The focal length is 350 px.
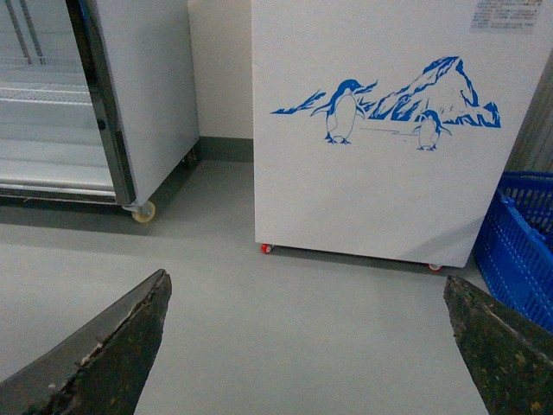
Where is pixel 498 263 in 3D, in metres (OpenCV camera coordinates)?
(0.486, 0.111, 0.749)

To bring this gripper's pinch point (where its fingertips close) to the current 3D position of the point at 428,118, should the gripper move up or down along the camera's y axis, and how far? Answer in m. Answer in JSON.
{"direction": "up", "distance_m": 0.194}

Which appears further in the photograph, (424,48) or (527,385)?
(424,48)

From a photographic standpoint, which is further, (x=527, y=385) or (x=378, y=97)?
(x=378, y=97)

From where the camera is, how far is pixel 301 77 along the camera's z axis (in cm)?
63.2

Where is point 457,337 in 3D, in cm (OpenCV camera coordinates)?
(4.9, 3.4, 9.3)

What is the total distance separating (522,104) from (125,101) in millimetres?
811

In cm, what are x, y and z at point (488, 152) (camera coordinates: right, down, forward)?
(40.1, -11.3, 64.6)

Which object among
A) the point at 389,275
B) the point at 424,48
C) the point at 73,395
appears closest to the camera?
the point at 73,395

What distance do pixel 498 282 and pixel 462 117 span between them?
0.375m

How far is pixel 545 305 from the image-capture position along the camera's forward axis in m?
0.627

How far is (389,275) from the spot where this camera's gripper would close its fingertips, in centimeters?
82.0

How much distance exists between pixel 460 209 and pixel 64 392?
0.781 meters

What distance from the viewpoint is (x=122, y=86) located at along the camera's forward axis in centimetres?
79.0

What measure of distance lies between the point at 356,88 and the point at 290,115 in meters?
0.133

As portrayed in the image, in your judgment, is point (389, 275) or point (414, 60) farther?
point (389, 275)

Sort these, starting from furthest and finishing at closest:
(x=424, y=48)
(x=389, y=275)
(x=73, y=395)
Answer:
(x=389, y=275)
(x=424, y=48)
(x=73, y=395)

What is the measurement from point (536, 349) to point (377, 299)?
77.0 centimetres

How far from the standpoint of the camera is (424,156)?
0.671m

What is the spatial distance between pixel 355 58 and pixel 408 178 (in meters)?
0.256

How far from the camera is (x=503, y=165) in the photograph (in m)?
0.651

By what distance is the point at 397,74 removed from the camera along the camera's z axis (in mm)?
602

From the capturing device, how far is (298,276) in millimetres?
860

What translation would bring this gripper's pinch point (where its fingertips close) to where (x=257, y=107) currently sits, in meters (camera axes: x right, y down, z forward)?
(-0.047, -0.228, 0.579)

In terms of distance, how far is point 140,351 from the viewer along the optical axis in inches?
3.25

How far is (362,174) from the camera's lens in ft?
2.319

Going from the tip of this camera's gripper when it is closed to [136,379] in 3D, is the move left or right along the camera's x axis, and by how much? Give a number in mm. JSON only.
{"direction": "left", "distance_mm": 42}
